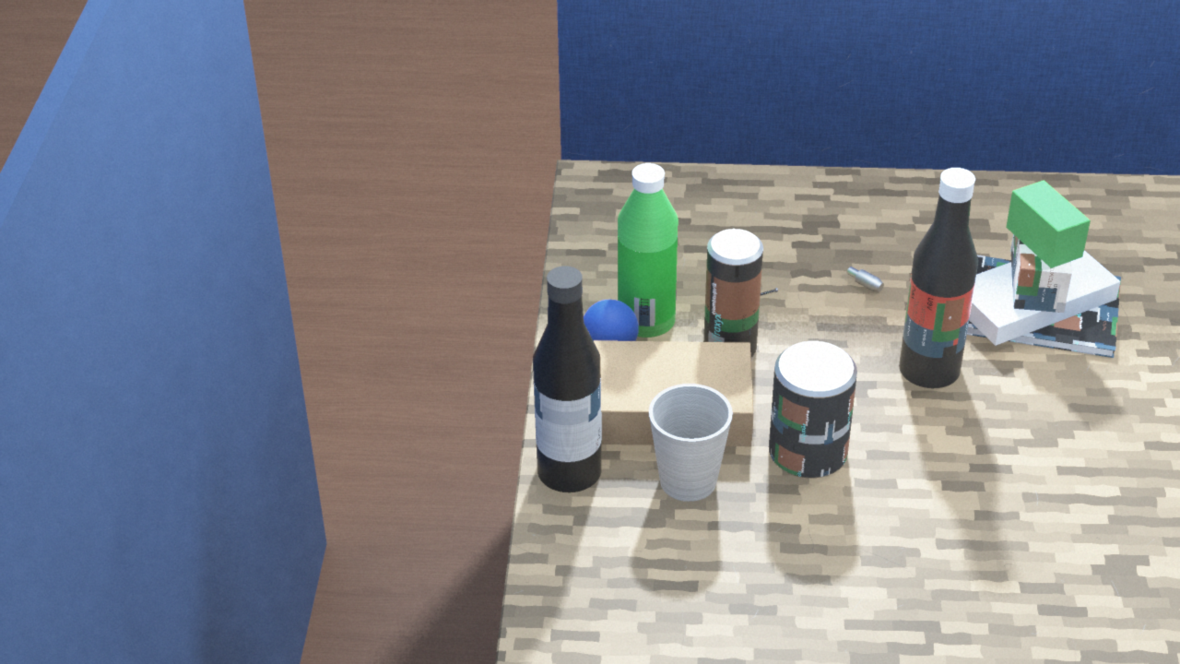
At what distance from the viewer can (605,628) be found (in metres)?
1.566

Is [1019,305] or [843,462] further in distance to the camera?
[1019,305]

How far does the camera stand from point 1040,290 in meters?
1.801

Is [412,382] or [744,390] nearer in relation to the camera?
[744,390]

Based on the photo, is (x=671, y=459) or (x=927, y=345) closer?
(x=671, y=459)

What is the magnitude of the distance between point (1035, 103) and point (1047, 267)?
47.1 cm

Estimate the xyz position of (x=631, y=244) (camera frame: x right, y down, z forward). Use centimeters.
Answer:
(4.0, -8.4, 177.8)

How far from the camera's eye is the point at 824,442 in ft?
5.456

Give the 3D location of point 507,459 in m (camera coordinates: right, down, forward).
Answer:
(-0.120, 0.185, 2.667)

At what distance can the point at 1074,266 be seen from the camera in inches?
73.70

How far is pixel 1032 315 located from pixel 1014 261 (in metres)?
0.064

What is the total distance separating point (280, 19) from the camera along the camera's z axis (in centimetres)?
359.0

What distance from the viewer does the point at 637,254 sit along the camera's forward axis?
5.846 ft

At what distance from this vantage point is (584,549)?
1.635 m

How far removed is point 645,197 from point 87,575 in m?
0.620

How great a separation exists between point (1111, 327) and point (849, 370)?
349 millimetres

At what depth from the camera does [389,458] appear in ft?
8.765
